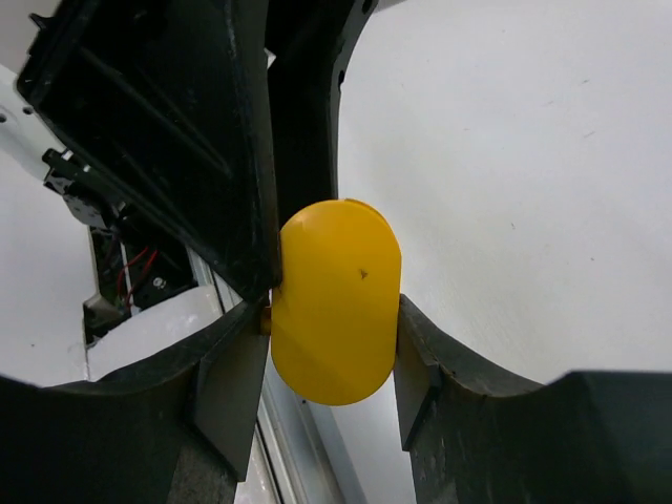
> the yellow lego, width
0.038 meters, roughly.
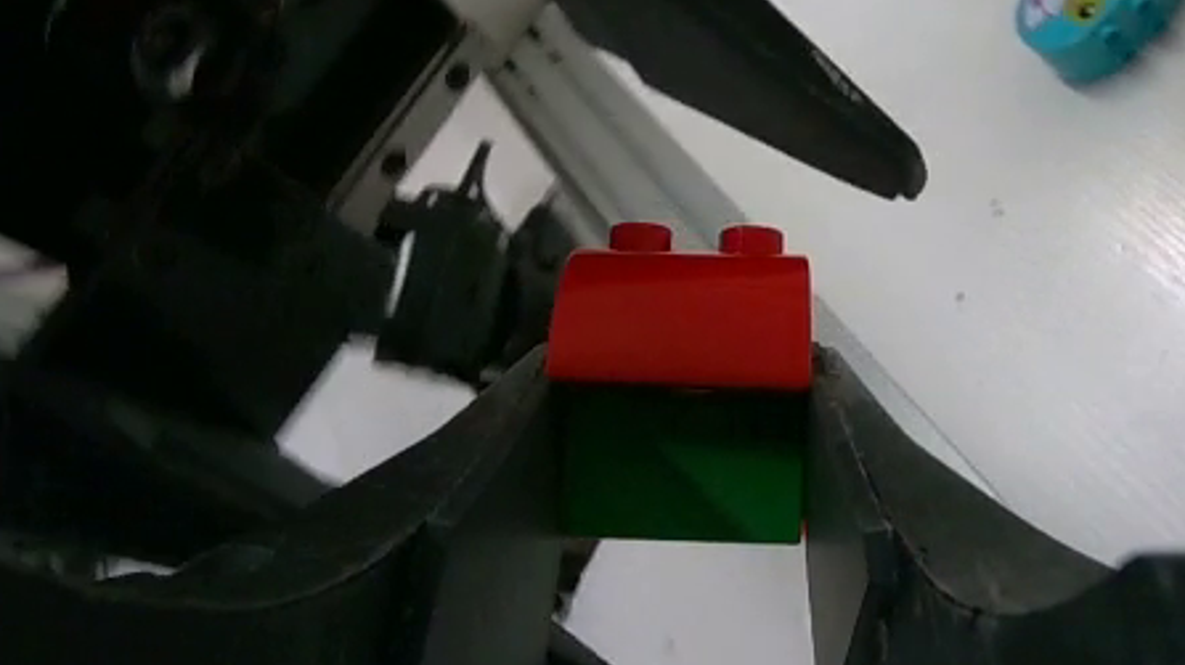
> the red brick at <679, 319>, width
0.017 meters, roughly.
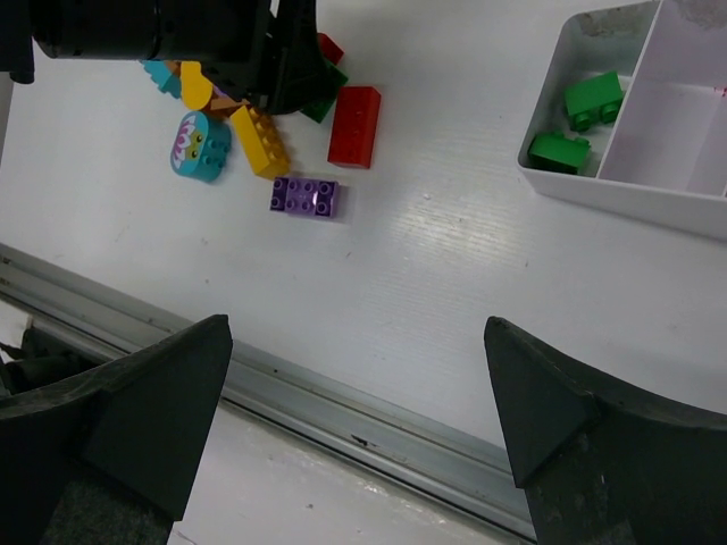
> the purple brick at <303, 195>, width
0.032 meters, roughly.
